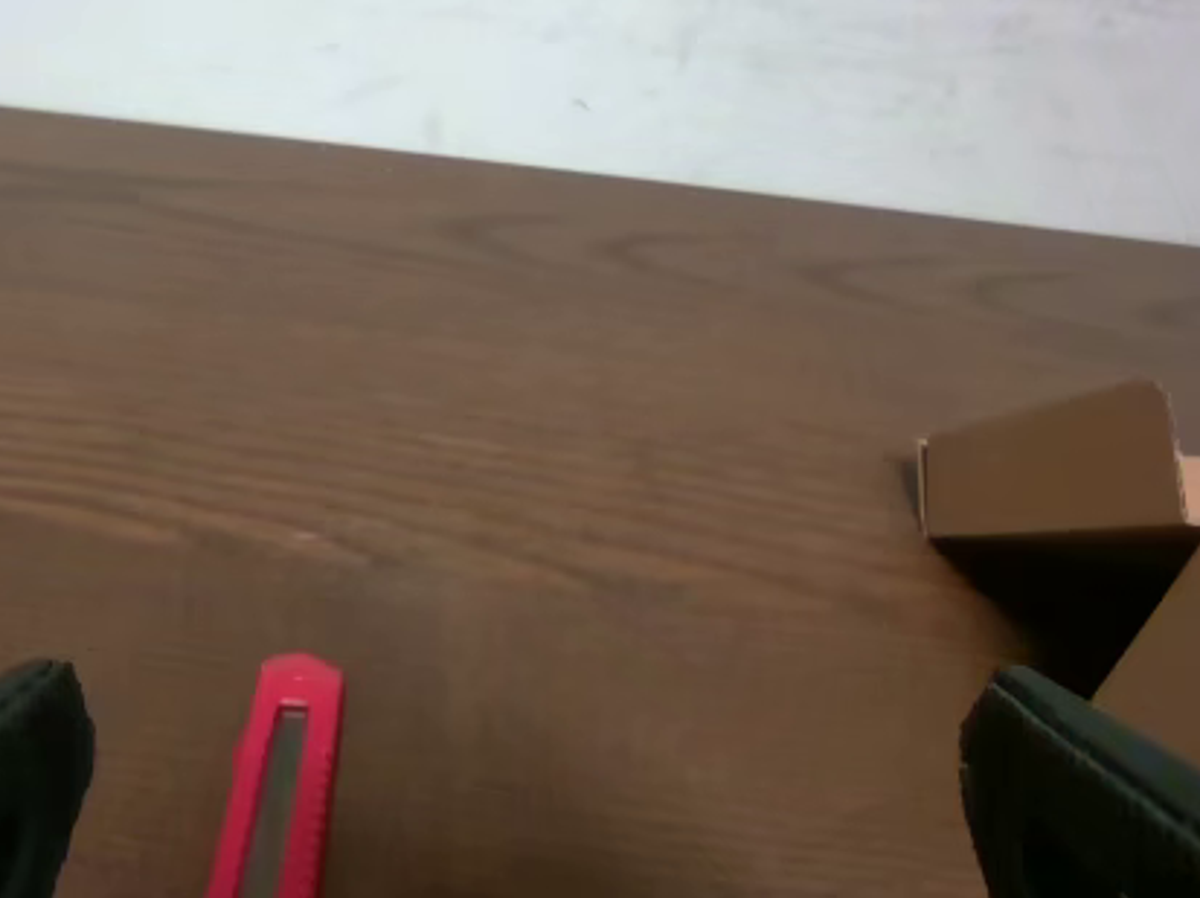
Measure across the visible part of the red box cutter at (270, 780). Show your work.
Actual size ≈ 2.5 cm
Edges: (236, 774), (330, 793)
Size in the image = sqrt((330 - 236)^2 + (793 - 774)^2) = 96 px
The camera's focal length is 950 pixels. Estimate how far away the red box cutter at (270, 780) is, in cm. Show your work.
Distance = focal length * actual size / size in the image = 950 * 2.5 / 96 = 24.7 cm
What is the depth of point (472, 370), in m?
0.410
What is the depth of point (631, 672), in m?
0.289
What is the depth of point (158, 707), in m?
0.263
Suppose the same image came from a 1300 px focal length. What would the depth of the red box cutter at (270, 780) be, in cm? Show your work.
Distance = focal length * actual size / size in the image = 1300 * 2.5 / 96 = 33.9 cm
